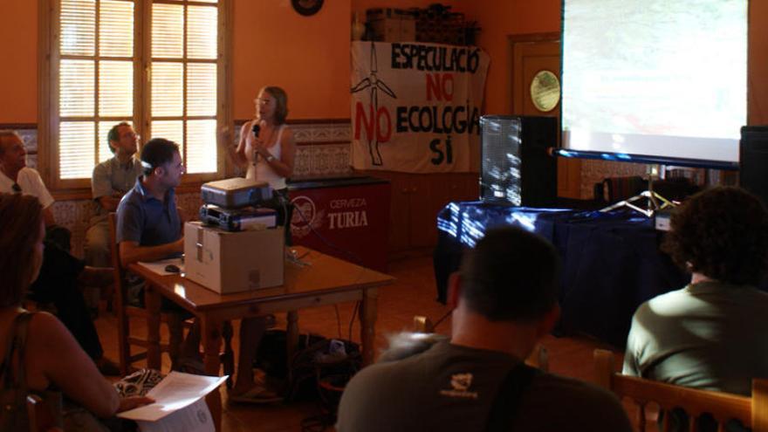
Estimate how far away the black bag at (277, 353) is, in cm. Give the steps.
Edge pixels: (261, 340), (327, 340)
Physical size: about 33.4 cm
Size in pixels = 327 - 261 = 66 px
Focal length: about 930 px
Depth = focal length * physical size / size in pixels = 930 * 33.4 / 66 = 470.6 cm
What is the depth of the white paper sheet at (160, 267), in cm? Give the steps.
Edge pixels: (137, 264), (182, 259)
Physical size: about 20.2 cm
Size in pixels = sqrt((182 - 137)^2 + (264 - 259)^2) = 45 px
Depth = focal length * physical size / size in pixels = 930 * 20.2 / 45 = 417.5 cm
